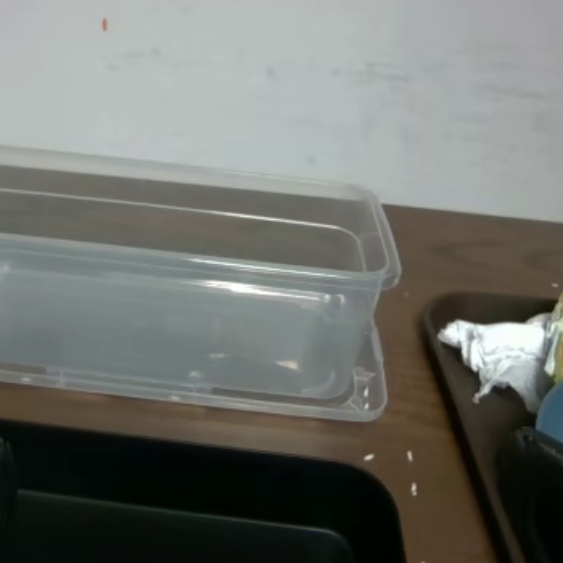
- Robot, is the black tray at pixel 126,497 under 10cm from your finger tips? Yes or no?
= No
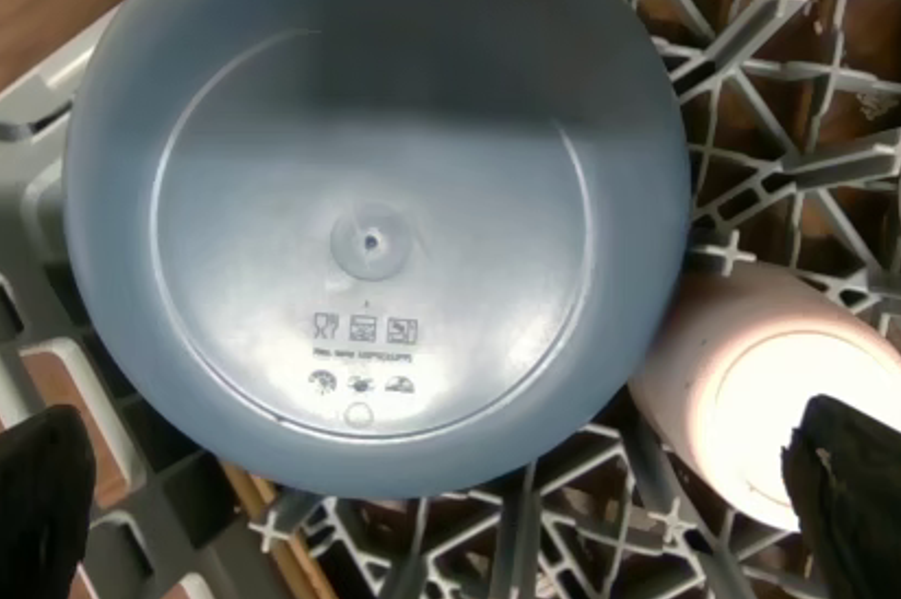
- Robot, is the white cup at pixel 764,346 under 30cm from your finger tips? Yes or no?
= Yes
